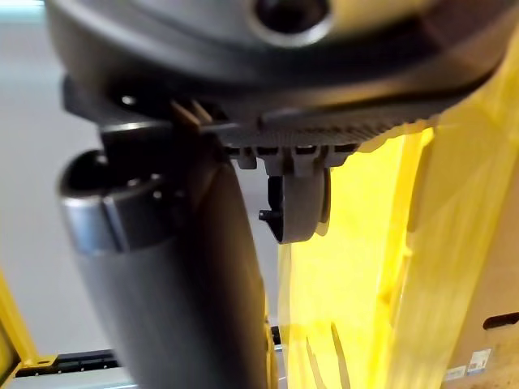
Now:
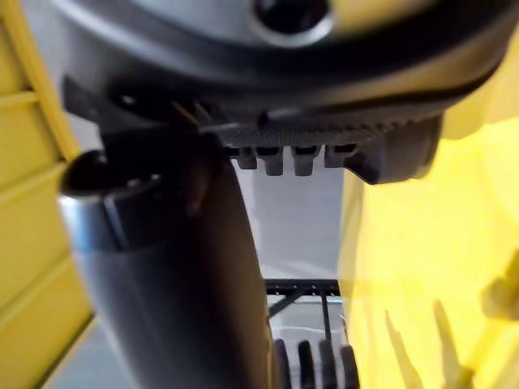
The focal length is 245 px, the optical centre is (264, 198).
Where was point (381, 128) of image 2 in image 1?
on the gripper
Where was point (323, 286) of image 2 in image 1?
hidden
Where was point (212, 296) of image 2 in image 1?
on the gripper
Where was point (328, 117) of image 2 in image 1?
on the gripper
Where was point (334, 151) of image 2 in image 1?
on the gripper
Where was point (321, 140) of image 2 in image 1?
on the gripper
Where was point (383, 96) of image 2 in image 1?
on the gripper
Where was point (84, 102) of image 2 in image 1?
on the gripper
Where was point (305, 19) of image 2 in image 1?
on the gripper
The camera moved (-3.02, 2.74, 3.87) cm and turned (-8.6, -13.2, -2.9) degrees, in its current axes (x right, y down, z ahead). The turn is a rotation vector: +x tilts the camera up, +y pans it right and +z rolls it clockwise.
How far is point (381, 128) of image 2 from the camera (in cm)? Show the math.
Same point in image 1: it moves with the camera, so can't triangulate
Estimated depth ≈ 7.5 cm
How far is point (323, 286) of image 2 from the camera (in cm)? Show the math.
Same point in image 1: hidden, so can't triangulate
Estimated depth ≈ 77.2 cm
